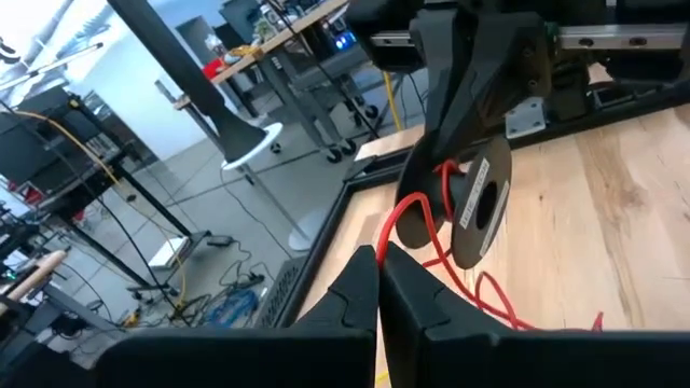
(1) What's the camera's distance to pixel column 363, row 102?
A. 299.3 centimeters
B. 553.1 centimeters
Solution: A
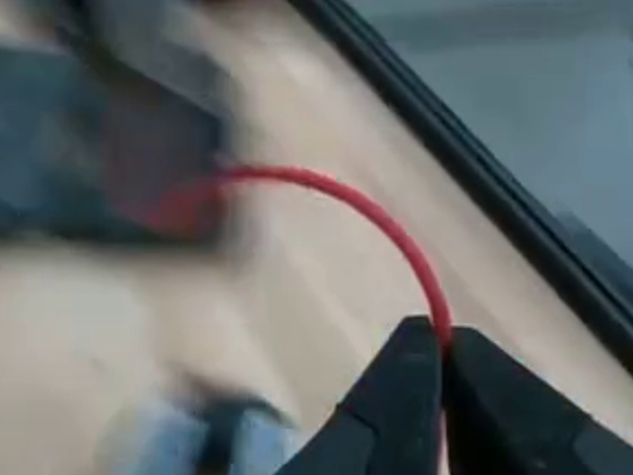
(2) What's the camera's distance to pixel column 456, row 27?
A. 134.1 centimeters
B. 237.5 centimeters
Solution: B
